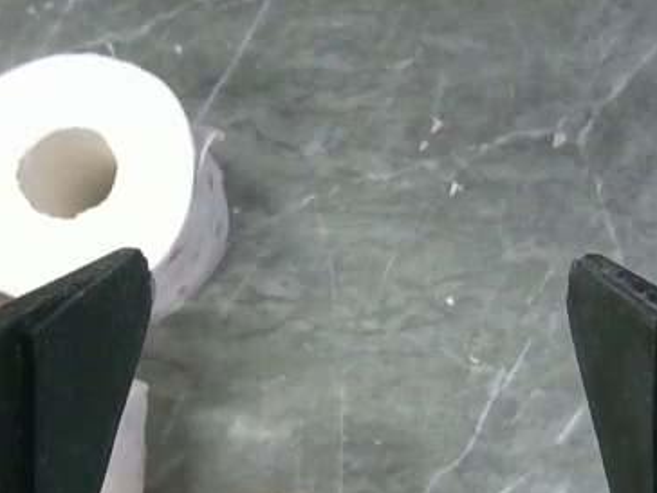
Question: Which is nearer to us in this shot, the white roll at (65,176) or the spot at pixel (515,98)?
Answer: white roll at (65,176)

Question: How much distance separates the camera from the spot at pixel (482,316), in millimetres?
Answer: 411

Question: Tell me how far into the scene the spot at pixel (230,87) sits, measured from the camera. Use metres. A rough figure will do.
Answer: 0.43

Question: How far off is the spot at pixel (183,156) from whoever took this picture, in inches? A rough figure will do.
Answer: 12

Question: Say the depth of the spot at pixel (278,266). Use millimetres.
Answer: 414

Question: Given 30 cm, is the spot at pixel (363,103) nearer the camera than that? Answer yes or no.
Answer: No

